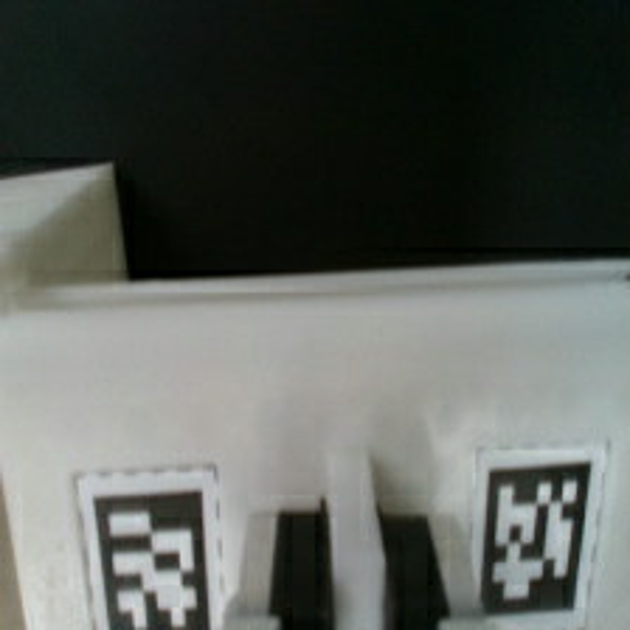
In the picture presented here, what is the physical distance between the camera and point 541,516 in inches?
4.48

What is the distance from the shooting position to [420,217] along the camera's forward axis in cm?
13.3

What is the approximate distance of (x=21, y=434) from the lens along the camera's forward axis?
0.103m

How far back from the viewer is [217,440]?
0.106 meters

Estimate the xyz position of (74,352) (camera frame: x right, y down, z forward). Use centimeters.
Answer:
(-5.5, 0.5, 10.0)

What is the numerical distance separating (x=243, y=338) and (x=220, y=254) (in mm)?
35

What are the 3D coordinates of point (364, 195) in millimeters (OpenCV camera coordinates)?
(13, -19, 131)

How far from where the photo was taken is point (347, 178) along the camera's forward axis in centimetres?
12.9

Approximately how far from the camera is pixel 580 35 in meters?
0.124

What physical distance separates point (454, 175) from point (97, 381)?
10.0cm

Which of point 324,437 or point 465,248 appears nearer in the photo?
point 324,437

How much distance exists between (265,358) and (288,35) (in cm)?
5.2

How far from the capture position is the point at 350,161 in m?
0.129

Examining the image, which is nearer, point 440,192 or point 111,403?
point 111,403

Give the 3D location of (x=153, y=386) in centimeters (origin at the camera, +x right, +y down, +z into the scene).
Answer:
(-3.8, 1.0, 10.2)

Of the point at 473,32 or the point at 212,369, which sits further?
the point at 473,32

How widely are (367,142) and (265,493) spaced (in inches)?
2.44

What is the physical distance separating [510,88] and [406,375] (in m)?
0.059

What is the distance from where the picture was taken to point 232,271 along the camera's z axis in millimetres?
133

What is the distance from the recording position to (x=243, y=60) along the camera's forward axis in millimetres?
122

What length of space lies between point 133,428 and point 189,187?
0.043 m
